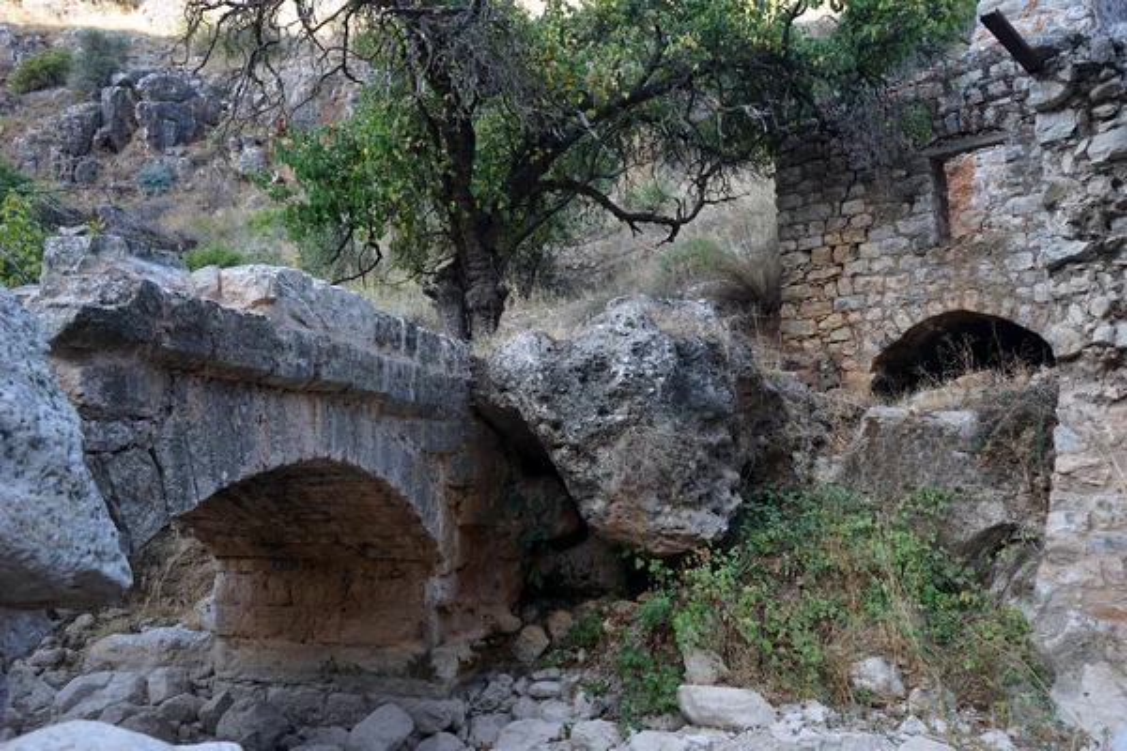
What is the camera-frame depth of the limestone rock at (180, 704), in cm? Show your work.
Opposite edges: (154, 707), (202, 707)
True size parallel to the image plane ≈ 28.7 cm
Size in the image = 202 - 154 = 48 px
Focal length ≈ 920 px
Depth = focal length × true size / size in the image = 920 × 28.7 / 48 = 550.1 cm
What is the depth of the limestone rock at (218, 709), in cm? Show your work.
Opposite edges: (228, 690), (203, 731)
True size parallel to the image plane ≈ 28.7 cm
Size in the image = √((228 - 203)² + (731 - 690)²) = 48 px
Depth = focal length × true size / size in the image = 920 × 28.7 / 48 = 550.1 cm
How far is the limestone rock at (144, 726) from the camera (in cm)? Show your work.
Opposite edges: (123, 720), (177, 737)
True size parallel to the image plane ≈ 32.1 cm
Size in the image = √((177 - 123)² + (737 - 720)²) = 57 px
Depth = focal length × true size / size in the image = 920 × 32.1 / 57 = 518.1 cm
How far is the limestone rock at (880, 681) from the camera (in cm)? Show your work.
Opposite edges: (849, 669), (906, 690)
True size parallel to the image plane ≈ 30.5 cm
Size in the image = √((906 - 849)² + (690 - 669)²) = 61 px
Depth = focal length × true size / size in the image = 920 × 30.5 / 61 = 460.0 cm
